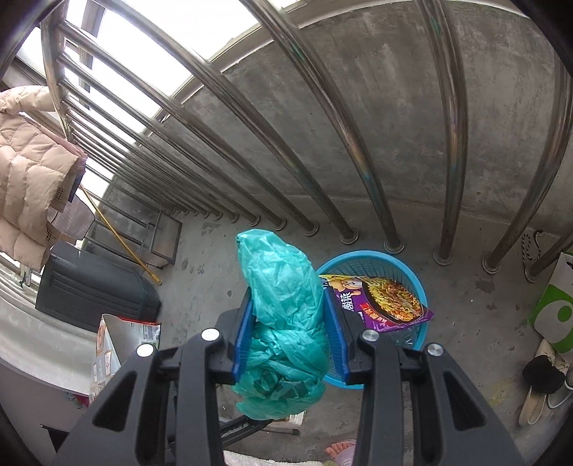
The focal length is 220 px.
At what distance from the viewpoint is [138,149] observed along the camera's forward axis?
2.518 ft

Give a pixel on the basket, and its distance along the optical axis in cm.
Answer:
[372,260], 39.0 cm

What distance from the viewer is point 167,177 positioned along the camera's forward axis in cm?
88.4

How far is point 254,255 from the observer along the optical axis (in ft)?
0.36

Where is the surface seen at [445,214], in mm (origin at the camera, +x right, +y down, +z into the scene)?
(279, -47, 311)

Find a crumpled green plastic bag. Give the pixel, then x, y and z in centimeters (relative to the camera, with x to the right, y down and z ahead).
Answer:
(283, 305), at (-0.1, 2.9, 9.9)

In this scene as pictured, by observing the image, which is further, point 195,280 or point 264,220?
point 195,280

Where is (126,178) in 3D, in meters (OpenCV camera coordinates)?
(-1.108, -0.437, 1.188)

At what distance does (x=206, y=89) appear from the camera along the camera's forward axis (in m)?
0.44

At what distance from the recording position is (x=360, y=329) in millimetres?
82

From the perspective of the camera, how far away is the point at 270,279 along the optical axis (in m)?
0.10

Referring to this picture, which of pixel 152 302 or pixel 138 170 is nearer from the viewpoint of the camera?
pixel 138 170

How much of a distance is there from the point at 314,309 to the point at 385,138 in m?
0.43

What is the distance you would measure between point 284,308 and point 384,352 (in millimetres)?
50

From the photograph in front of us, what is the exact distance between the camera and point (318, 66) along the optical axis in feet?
0.60

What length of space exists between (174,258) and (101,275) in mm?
499

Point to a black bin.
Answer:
(93, 286)

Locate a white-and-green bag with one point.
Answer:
(555,308)

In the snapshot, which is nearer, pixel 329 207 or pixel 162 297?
pixel 329 207

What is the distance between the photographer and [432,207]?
53.4 centimetres

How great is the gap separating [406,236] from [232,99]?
0.55 meters
